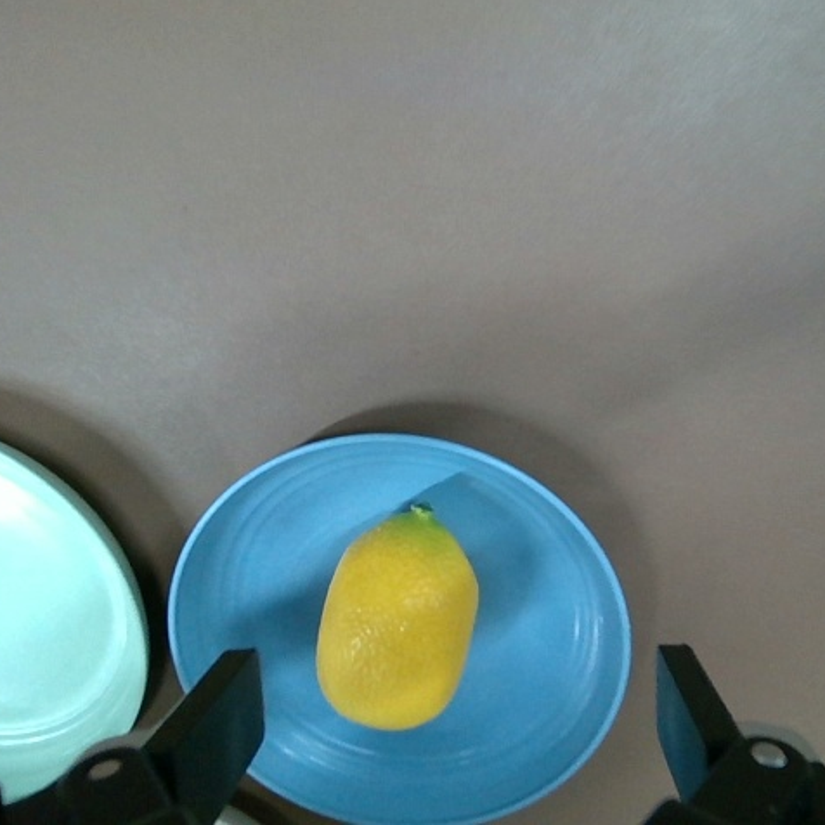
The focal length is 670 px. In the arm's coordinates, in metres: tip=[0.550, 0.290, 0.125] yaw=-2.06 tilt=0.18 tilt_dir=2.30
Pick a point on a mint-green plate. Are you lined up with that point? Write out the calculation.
Mint-green plate: pixel (44, 609)
Where the gripper would land: (493, 478)
Gap right in the picture: about -0.210 m
Gap up in the picture: about -0.069 m
Picture right, in the arm's axes = (cos(yaw), sin(yaw)) = (cos(-2.06), sin(-2.06)) = (-0.470, -0.883)
Picture up, in the arm's axes = (-sin(yaw), cos(yaw)) = (0.883, -0.470)
Move = gap right * picture right + gap up * picture up = -0.210 * (-0.470, -0.883) + (-0.069) * (0.883, -0.470) = (0.038, 0.218) m
New position = tip + move = (0.550, 0.290) + (0.038, 0.218) = (0.588, 0.508) m
Length of the move = sqrt(0.038^2 + 0.218^2) = 0.221 m
Lined up (within 0.02 m)? 0.221 >= 0.02, so no
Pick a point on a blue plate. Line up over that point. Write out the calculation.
Blue plate: pixel (532, 708)
Where the gripper would land: (493, 478)
Gap right in the picture: about 0.016 m
Gap up in the picture: about -0.118 m
Picture right, in the arm's axes = (cos(yaw), sin(yaw)) = (cos(-2.06), sin(-2.06)) = (-0.470, -0.883)
Picture up, in the arm's axes = (-sin(yaw), cos(yaw)) = (0.883, -0.470)
Move = gap right * picture right + gap up * picture up = 0.016 * (-0.470, -0.883) + (-0.118) * (0.883, -0.470) = (-0.112, 0.041) m
New position = tip + move = (0.550, 0.290) + (-0.112, 0.041) = (0.438, 0.331) m
Length of the move = sqrt((-0.112)^2 + 0.041^2) = 0.119 m
Lined up before moving (within 0.02 m)? 0.119 >= 0.02, so no
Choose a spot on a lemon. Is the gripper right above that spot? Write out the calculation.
Lemon: pixel (402, 595)
Where the gripper would land: (493, 478)
Gap right in the picture: about -0.031 m
Gap up in the picture: about -0.033 m
Picture right, in the arm's axes = (cos(yaw), sin(yaw)) = (cos(-2.06), sin(-2.06)) = (-0.470, -0.883)
Picture up, in the arm's axes = (-sin(yaw), cos(yaw)) = (0.883, -0.470)
Move = gap right * picture right + gap up * picture up = -0.031 * (-0.470, -0.883) + (-0.033) * (0.883, -0.470) = (-0.015, 0.043) m
New position = tip + move = (0.550, 0.290) + (-0.015, 0.043) = (0.535, 0.333) m
Length of the move = sqrt((-0.015)^2 + 0.043^2) = 0.046 m
Lined up (within 0.02 m)? 0.046 >= 0.02, so no
